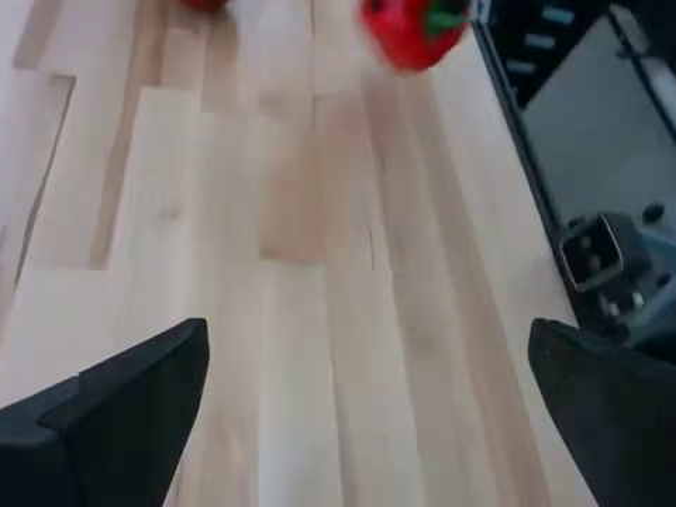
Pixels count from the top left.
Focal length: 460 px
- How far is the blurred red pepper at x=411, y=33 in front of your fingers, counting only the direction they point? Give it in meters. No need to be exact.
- about 0.24 m
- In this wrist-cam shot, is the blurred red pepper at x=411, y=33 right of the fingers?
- yes
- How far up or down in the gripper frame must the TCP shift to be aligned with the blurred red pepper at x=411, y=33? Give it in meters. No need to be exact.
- up 0.09 m
